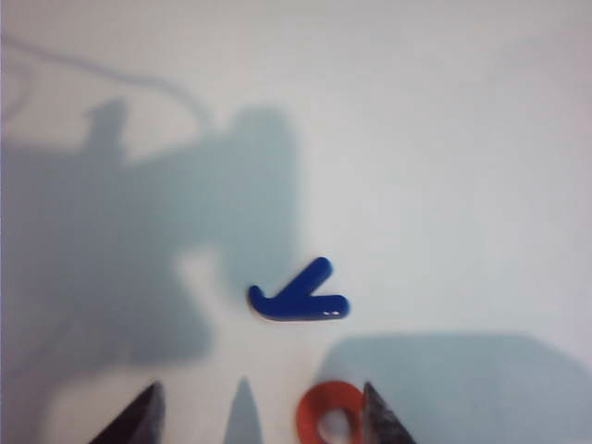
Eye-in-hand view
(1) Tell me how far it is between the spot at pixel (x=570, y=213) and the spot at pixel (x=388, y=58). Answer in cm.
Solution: 10.7 centimeters
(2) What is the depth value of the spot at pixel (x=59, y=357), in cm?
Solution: 16.3 centimeters
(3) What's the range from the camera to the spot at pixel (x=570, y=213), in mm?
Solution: 152 millimeters
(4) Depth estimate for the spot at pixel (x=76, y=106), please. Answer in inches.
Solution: 9.1 inches
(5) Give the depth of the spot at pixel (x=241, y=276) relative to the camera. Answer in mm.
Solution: 165 millimeters
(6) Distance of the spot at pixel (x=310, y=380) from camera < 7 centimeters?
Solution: No
